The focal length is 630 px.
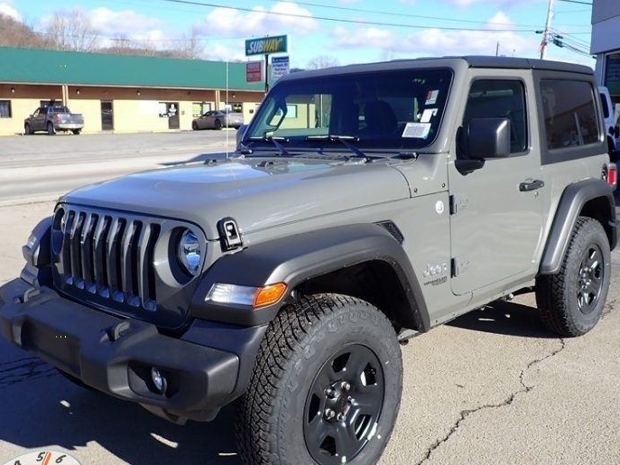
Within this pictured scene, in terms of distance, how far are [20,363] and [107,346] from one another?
222cm

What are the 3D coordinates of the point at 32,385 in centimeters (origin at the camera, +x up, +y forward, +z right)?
(-98, 408, -178)

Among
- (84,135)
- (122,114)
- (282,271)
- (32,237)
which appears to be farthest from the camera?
(122,114)

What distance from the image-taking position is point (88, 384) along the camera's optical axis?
264 centimetres

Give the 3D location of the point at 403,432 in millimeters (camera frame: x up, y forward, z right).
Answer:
(-1086, 3471, 509)

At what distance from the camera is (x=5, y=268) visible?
6981mm

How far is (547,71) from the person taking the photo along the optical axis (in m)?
4.46

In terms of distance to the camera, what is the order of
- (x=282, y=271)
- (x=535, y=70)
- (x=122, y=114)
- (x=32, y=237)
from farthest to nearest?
(x=122, y=114)
(x=535, y=70)
(x=32, y=237)
(x=282, y=271)

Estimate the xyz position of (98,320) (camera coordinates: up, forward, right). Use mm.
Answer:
(-392, 2850, -949)

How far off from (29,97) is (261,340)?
1821 inches

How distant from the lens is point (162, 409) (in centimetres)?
257

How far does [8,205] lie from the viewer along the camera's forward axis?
1160 centimetres

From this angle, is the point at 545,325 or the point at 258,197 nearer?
the point at 258,197

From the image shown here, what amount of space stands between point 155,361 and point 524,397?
2.39 meters

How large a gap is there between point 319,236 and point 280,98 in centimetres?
199

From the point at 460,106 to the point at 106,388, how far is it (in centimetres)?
244

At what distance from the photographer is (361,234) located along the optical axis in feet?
9.54

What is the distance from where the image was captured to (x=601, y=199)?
5026 mm

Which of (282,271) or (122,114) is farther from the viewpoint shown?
(122,114)

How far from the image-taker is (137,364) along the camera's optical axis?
2.56 meters

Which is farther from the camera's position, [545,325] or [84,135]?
[84,135]

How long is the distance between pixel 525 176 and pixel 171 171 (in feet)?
7.42

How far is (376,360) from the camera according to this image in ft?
9.85
